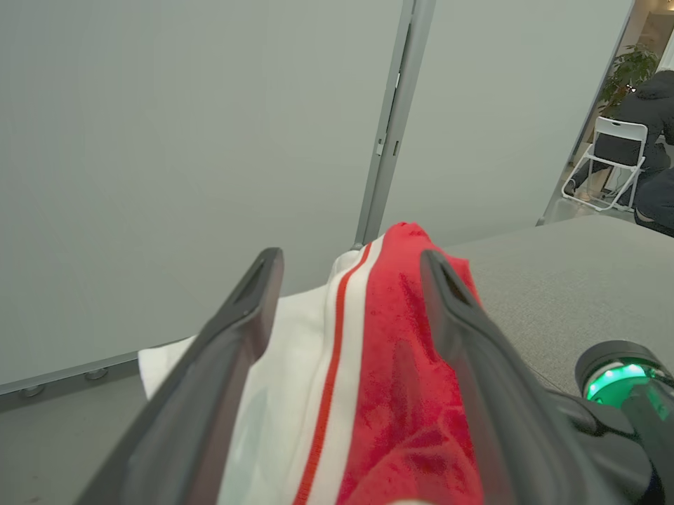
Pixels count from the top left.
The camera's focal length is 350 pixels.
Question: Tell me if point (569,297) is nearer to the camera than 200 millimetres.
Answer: No

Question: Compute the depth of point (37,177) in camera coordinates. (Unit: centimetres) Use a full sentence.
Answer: Point (37,177) sits 43.4 centimetres from the camera.

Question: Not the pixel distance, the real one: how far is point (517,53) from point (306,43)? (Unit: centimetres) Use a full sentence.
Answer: The vector from point (517,53) to point (306,43) has a length of 62.4 centimetres.

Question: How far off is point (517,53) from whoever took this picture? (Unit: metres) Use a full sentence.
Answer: In this image, the depth of point (517,53) is roughly 0.853 metres.

